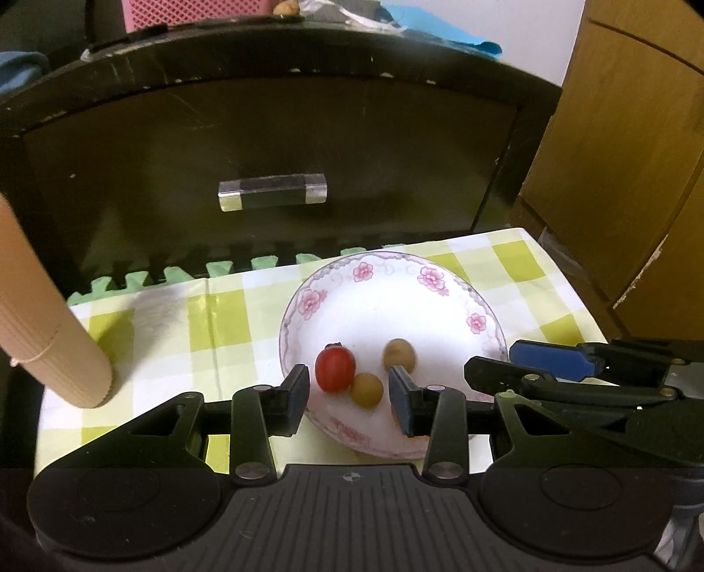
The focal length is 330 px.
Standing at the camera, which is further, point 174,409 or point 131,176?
point 131,176

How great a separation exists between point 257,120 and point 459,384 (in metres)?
0.262

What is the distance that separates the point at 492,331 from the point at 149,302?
1.029 feet

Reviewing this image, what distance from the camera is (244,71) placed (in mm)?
181

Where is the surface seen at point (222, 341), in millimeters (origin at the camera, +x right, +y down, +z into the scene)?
(-108, 37, 262)

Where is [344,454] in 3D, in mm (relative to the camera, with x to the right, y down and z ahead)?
(-4, 114, 221)

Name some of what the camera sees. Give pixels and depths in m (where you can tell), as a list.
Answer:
- dark cabinet drawer (273, 145): 0.237 m
- red cherry tomato (335, 368): 0.228 m
- small yellow-green fruit (366, 388): 0.227 m
- yellow-green checked cloth (220, 317): 0.275 m
- ribbed beige roll (49, 335)

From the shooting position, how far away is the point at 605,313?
0.616 metres

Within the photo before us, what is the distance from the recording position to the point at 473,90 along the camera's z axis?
0.227 meters

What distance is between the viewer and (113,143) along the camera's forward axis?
0.187 m

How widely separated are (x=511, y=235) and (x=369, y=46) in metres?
0.288

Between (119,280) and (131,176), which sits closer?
(131,176)

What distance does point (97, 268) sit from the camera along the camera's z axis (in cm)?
26.8

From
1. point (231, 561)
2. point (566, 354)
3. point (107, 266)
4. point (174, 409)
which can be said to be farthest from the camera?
point (107, 266)

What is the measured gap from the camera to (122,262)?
274 millimetres

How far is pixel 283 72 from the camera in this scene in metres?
0.191

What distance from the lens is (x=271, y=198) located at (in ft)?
0.840

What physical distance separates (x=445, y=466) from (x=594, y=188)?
833 millimetres
